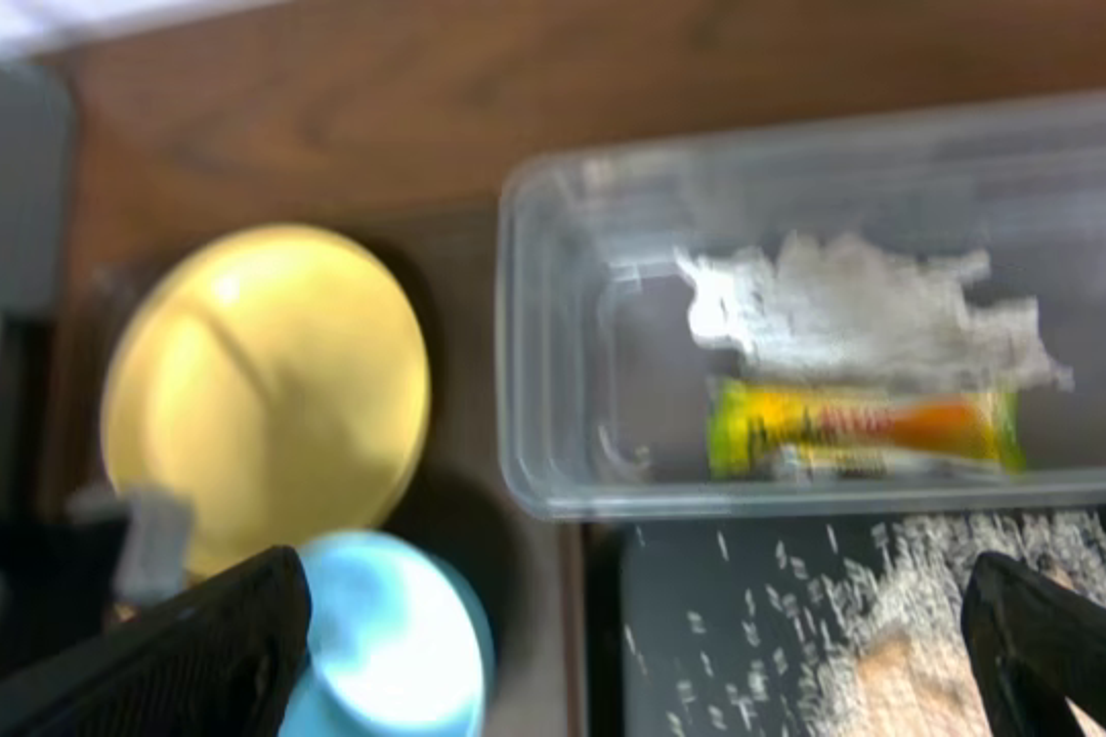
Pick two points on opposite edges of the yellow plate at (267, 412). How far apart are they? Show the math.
True size ≈ 18.3 cm
Edge pixels: (102, 441), (423, 342)
Size in the image = √((423 − 102)² + (441 − 342)²) = 336 px
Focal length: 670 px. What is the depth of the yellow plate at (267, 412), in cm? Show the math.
Distance = focal length × true size ÷ size in the image = 670 × 18.3 ÷ 336 = 36.5 cm
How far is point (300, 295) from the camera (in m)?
0.369
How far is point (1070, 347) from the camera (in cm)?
30.5
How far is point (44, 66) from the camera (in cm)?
44.6
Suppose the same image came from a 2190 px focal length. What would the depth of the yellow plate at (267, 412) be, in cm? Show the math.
Distance = focal length × true size ÷ size in the image = 2190 × 18.3 ÷ 336 = 119.3 cm
